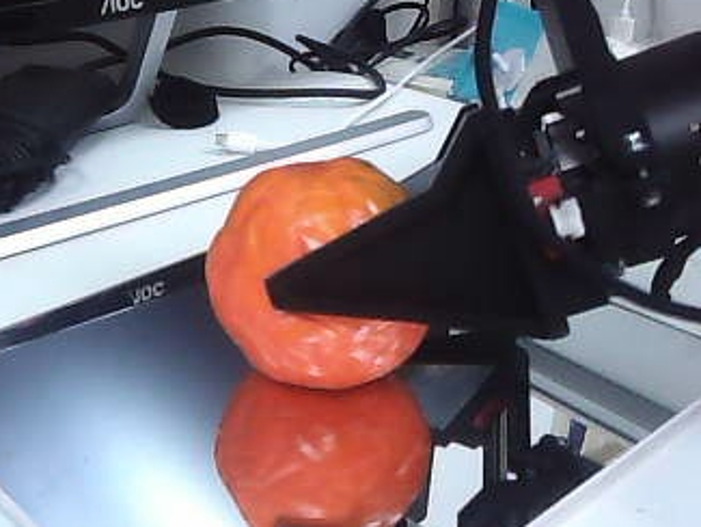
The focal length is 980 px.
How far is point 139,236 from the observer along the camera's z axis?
1.478ft

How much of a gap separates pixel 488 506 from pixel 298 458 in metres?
0.06

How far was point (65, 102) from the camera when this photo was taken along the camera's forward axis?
532 mm

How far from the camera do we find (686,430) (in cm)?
32.3

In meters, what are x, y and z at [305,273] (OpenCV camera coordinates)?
(-0.013, 0.003, 0.292)

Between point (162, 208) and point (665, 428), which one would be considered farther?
point (162, 208)

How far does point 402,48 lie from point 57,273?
0.45 m

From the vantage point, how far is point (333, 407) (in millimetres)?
327

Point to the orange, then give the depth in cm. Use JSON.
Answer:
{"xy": [277, 227], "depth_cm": 30.7}

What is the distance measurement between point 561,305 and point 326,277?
0.223 ft

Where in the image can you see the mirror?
(72, 450)

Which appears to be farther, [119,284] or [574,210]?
[119,284]

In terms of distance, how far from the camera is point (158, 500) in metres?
0.28

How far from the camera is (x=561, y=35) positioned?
0.939 feet

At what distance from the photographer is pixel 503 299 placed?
0.28 meters

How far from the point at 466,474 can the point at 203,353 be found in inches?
4.34

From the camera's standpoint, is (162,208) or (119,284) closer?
(119,284)

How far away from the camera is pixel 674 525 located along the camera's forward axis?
0.929ft

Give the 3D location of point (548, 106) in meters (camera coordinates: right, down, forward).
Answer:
(0.058, -0.046, 0.301)
